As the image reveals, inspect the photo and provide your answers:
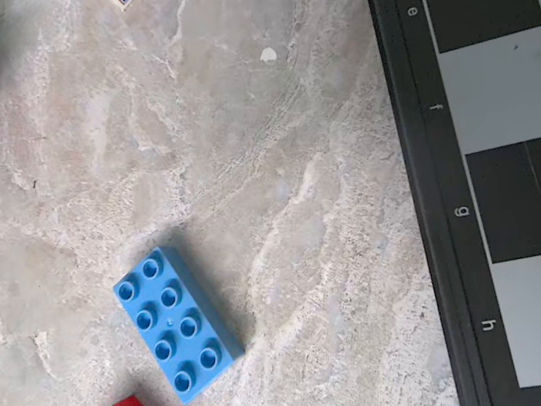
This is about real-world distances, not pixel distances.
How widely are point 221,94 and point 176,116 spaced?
0.027m

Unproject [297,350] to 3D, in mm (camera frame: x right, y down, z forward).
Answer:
(13, 65, 240)

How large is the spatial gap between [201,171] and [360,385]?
12.3cm

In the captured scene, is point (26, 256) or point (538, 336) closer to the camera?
point (538, 336)

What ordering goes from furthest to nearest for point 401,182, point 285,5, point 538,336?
point 285,5, point 401,182, point 538,336

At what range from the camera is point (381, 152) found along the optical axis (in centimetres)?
23.6

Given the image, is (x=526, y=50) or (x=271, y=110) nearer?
(x=526, y=50)

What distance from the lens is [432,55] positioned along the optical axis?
0.652 ft

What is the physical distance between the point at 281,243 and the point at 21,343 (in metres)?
0.154

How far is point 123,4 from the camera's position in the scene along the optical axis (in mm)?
268

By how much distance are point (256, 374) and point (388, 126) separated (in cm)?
12.8

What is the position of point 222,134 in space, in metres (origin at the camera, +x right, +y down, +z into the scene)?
(-0.025, -0.034, 0.255)

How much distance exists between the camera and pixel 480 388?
0.184 m

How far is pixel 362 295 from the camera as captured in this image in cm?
23.5

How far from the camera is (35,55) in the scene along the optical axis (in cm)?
28.1

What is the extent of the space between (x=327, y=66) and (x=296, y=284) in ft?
0.332

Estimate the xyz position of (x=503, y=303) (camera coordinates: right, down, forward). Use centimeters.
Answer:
(8.4, 3.4, 18.6)

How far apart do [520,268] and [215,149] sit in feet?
0.479

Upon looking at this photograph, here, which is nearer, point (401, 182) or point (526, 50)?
point (526, 50)

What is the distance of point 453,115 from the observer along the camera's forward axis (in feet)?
0.641

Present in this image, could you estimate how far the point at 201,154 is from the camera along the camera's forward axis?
25.6 centimetres

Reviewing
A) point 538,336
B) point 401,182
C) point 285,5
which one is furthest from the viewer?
point 285,5

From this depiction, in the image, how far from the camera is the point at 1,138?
28.1 centimetres
